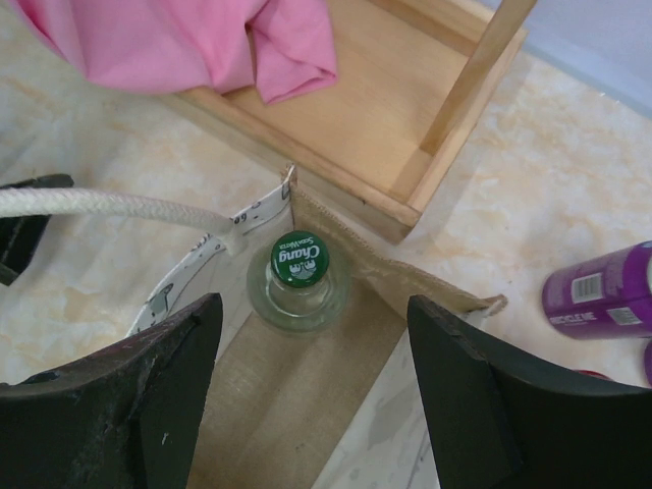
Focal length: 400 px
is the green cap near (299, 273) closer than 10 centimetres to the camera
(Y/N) N.
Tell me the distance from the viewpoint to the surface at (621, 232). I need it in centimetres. Roughly 38.2 centimetres.
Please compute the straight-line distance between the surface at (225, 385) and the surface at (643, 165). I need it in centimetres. Roughly 45.8 centimetres.
